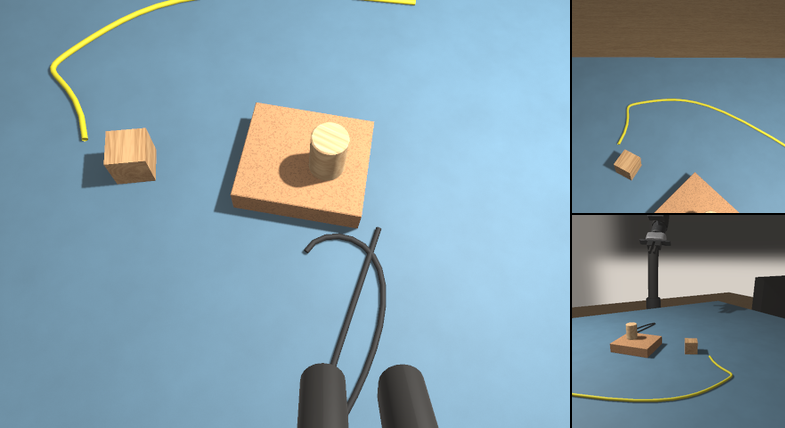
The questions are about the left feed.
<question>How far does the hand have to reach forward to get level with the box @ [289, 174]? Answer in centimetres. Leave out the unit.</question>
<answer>31.9</answer>
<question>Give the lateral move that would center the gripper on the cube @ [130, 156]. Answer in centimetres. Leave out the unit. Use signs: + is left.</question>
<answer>17.9</answer>
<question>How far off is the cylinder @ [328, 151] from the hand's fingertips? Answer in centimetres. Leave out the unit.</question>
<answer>28.7</answer>
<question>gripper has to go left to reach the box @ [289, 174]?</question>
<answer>Yes</answer>
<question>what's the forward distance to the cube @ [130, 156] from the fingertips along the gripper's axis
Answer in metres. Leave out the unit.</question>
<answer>0.314</answer>
